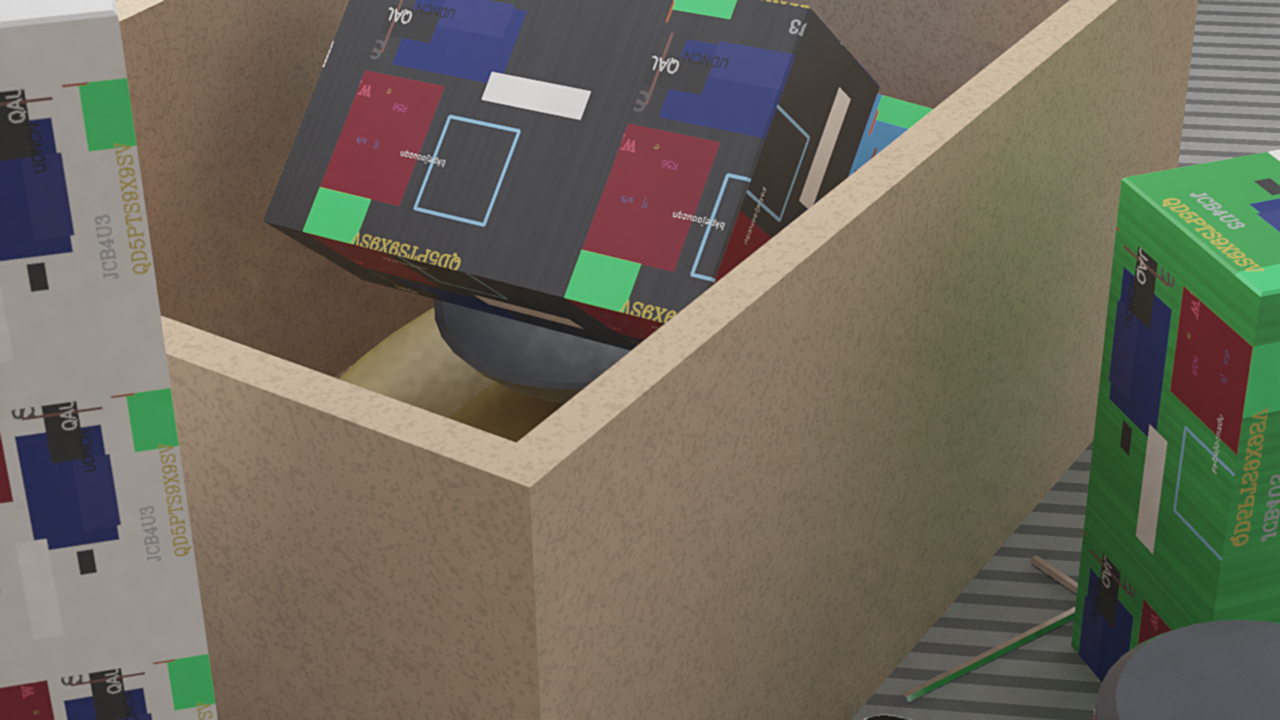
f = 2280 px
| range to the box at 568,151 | 65.3 cm |
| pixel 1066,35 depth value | 66.5 cm |
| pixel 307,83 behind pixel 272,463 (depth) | 25.3 cm |
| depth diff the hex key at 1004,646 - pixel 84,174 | 29.3 cm |
